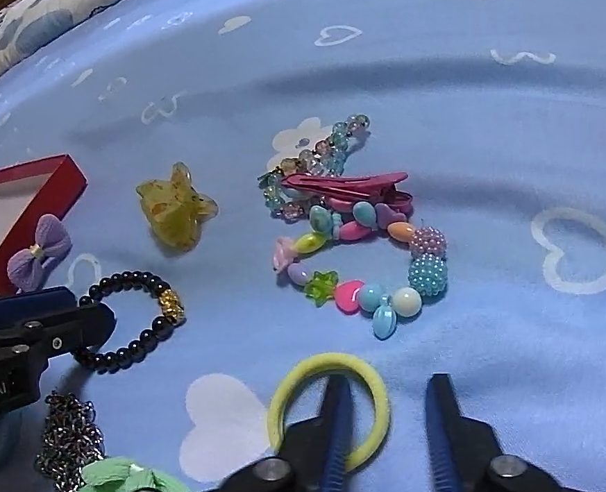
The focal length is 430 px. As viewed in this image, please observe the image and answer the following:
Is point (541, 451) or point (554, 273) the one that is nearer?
point (541, 451)

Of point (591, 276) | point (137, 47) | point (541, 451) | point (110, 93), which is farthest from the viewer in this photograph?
point (137, 47)

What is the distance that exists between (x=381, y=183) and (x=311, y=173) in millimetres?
47

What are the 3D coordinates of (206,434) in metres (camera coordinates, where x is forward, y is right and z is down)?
(0.132, -0.035, 0.062)

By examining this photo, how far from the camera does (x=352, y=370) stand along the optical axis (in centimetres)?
12.4

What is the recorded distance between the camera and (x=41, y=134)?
0.422 m

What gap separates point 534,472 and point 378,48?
27.2cm

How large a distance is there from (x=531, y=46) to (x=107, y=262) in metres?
0.283

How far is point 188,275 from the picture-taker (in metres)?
0.191

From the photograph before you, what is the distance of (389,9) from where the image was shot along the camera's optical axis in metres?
0.312

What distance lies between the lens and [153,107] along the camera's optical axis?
1.040 feet

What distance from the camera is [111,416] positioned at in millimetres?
153

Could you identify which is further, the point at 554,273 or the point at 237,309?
the point at 237,309

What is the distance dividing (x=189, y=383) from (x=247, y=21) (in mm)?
362

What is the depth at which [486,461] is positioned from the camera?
0.244 feet

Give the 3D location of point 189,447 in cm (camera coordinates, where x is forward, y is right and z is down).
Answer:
(13.1, -4.1, 6.7)

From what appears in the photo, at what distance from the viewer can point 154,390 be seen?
0.505ft

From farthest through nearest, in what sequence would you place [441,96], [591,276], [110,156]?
[110,156], [441,96], [591,276]

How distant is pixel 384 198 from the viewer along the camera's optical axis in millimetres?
169

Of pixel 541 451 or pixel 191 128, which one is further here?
pixel 191 128

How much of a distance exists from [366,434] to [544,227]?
97 mm

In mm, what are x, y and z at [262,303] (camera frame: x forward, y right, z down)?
(164, -16, 22)

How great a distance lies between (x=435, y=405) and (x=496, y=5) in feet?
1.026
